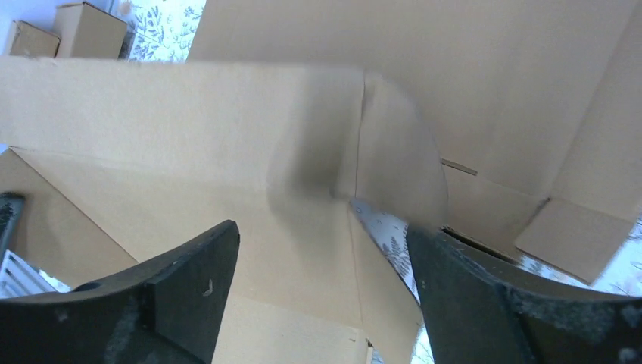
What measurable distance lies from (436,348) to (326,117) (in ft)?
0.32

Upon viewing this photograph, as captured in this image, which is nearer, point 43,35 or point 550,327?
point 550,327

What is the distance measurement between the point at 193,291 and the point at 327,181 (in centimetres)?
7.4

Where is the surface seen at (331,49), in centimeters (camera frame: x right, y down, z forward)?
(0.8, -15.9, 38.2)

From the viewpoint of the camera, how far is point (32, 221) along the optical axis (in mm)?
261

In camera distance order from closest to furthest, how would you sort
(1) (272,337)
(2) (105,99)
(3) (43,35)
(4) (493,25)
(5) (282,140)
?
(5) (282,140)
(2) (105,99)
(4) (493,25)
(1) (272,337)
(3) (43,35)

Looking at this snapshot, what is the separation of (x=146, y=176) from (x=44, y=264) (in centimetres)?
18.7

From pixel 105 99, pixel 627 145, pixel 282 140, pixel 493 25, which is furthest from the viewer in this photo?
pixel 493 25

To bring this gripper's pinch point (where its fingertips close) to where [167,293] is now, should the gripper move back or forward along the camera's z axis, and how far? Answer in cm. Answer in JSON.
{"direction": "back", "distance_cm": 6.5}

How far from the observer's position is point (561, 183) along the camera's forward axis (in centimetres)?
27.7

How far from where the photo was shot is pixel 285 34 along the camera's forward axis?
41.0 centimetres

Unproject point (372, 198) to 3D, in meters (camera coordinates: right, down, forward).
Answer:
(0.022, 0.006, 0.147)

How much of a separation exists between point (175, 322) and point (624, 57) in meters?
0.36

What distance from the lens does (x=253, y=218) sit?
0.19 meters

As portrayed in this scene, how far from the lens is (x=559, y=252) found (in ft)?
0.80

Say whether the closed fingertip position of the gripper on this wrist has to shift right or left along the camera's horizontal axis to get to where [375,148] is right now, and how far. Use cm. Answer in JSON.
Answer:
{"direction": "right", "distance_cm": 2.3}

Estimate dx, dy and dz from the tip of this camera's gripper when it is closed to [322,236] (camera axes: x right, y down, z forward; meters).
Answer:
(0.000, 0.010, 0.031)

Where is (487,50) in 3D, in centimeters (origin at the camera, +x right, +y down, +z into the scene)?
(15.7, -13.0, 31.2)

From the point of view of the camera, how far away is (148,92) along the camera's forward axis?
0.17m

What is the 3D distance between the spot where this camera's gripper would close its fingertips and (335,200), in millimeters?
13

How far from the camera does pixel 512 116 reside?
11.83 inches

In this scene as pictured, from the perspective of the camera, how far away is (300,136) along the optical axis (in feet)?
0.48

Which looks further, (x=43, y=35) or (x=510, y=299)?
(x=43, y=35)

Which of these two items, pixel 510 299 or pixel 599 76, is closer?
pixel 510 299

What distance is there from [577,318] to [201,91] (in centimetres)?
16.3

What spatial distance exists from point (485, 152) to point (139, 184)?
28.9cm

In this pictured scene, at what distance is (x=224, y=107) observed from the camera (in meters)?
0.16
